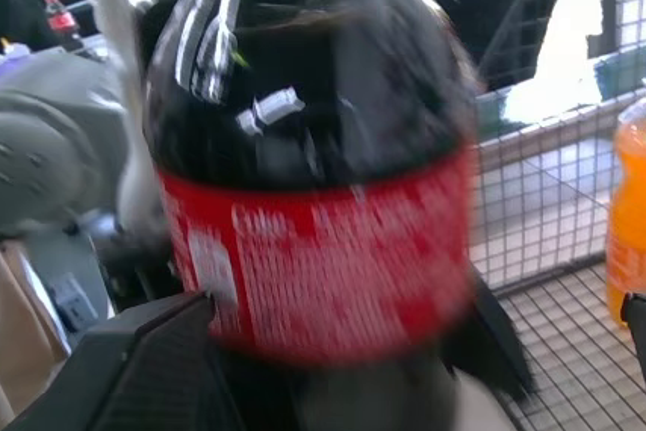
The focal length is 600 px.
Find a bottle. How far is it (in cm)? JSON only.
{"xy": [318, 212], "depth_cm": 9.4}
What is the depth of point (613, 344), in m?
0.336
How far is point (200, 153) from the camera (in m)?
0.097
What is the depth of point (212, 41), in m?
0.101
